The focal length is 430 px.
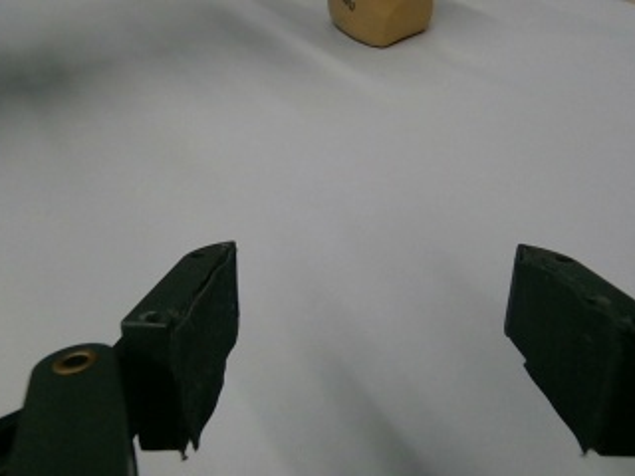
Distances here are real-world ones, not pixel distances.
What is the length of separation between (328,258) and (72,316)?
12.0 cm

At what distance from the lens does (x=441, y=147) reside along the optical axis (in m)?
0.241

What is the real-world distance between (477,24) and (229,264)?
1.054ft

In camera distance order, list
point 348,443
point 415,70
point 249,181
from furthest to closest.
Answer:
point 415,70 > point 249,181 > point 348,443

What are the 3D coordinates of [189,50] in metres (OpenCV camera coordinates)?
(-0.105, -0.154, 0.357)

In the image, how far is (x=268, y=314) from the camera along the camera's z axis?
0.187m

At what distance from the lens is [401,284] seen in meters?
0.187

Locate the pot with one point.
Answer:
(380,18)

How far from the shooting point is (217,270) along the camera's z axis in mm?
88

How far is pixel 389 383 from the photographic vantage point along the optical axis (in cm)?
16.0

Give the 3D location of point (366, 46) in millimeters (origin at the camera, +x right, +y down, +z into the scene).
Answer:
(37, -145, 324)

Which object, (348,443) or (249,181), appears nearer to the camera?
(348,443)

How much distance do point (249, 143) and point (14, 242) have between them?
0.139 m

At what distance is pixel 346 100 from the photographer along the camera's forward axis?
0.928 feet

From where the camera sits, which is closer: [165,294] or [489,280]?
[165,294]

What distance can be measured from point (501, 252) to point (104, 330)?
0.590ft

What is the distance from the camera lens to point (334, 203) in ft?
0.734

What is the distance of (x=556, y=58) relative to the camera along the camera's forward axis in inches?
11.21
